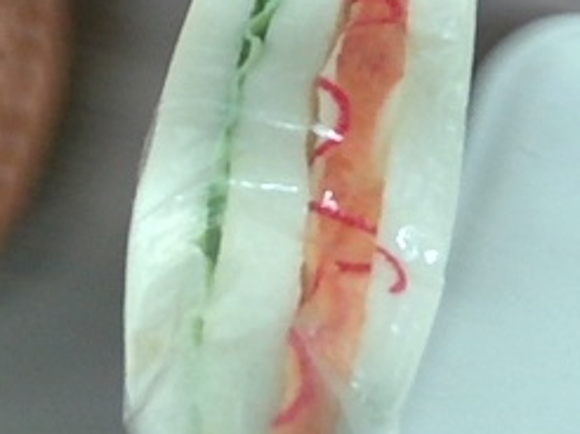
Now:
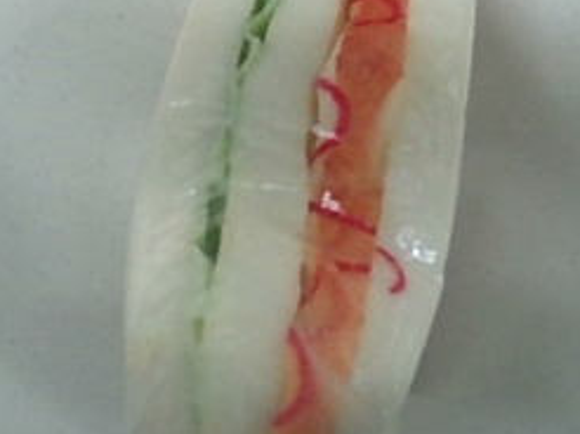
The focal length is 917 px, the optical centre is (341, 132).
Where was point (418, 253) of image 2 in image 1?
moved
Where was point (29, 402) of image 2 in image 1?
out of view
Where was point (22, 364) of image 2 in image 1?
out of view
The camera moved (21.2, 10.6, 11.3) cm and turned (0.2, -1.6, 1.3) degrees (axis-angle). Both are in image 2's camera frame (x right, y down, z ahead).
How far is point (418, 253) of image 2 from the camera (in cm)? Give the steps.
Match in image 1: it moved, so can't triangulate
Depth ≈ 12.8 cm
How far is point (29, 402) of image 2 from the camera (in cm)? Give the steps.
Match in image 1: out of view, so can't triangulate
Depth ≈ 24.2 cm
